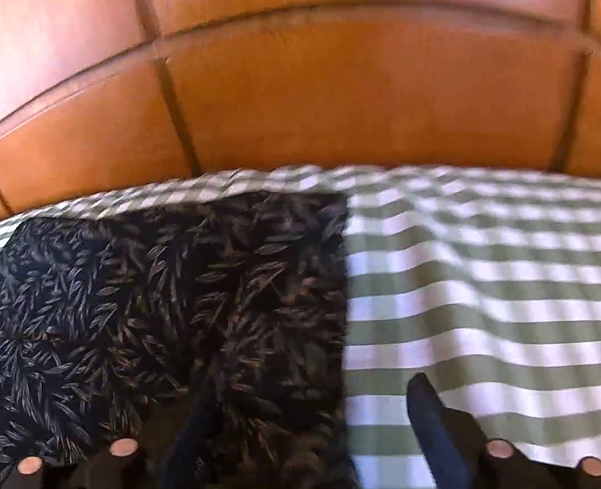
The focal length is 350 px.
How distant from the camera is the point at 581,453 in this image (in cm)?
9.5

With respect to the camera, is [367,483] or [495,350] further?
[495,350]

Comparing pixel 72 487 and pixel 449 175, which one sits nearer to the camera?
pixel 72 487

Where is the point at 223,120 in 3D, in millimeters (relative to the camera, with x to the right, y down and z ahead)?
(-79, -131, 341)

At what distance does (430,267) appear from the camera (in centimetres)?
18.8

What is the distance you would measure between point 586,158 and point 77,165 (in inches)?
24.85

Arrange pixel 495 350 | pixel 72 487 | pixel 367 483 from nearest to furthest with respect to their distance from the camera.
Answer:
pixel 72 487
pixel 367 483
pixel 495 350

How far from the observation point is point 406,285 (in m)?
0.182

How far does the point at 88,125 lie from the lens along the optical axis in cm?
35.2

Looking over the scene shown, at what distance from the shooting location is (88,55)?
0.291 m

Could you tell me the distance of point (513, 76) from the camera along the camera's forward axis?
26.2cm

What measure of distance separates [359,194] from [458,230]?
7.4cm

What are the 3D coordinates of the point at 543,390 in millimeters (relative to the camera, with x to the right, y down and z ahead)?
(115, 64, 123)

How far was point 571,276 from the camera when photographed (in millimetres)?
173

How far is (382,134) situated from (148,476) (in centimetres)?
33.8

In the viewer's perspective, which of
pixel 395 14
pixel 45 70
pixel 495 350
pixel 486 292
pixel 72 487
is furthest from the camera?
pixel 45 70

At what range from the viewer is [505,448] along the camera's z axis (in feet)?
0.208

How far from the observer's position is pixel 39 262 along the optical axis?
19.5cm

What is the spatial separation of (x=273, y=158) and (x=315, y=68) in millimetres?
109

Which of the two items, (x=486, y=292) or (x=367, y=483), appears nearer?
(x=367, y=483)

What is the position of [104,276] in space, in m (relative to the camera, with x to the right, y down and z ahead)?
(-0.109, 0.014, 0.171)

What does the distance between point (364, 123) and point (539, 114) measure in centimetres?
18.8

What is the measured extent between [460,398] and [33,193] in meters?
0.598
